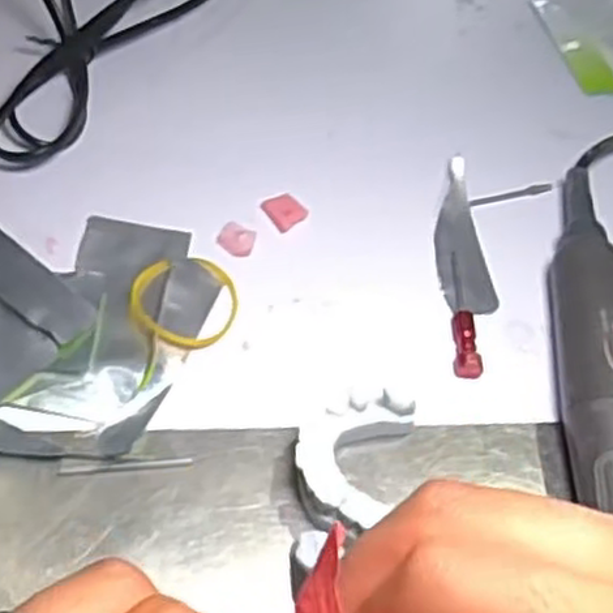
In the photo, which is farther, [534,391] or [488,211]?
[488,211]

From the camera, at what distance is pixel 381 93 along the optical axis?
431mm

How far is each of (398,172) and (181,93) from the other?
0.352ft

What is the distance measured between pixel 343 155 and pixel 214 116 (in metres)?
0.062

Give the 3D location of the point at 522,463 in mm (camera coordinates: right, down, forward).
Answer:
(73, 53, 321)

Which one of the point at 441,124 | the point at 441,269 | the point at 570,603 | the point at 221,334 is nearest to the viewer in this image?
the point at 570,603

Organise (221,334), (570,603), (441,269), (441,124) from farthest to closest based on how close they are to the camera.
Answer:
1. (441,124)
2. (441,269)
3. (221,334)
4. (570,603)

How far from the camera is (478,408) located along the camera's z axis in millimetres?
334

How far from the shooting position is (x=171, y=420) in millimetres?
313

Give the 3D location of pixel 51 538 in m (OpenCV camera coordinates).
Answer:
(-0.080, 0.072, 0.281)

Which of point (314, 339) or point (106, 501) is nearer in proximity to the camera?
point (106, 501)

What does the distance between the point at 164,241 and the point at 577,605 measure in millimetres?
231

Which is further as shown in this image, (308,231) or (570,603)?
(308,231)

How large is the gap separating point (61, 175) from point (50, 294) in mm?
67

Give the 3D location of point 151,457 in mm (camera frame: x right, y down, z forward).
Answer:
(-52, 50, 304)

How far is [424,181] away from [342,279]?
0.220ft

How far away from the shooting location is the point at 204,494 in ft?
0.981

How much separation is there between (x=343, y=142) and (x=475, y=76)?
8.5cm

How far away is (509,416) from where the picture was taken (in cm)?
33.3

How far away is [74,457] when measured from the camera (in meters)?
0.298

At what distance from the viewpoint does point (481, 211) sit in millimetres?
390

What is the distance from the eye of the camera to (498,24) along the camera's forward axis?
0.475m

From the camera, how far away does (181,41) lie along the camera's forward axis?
1.410ft
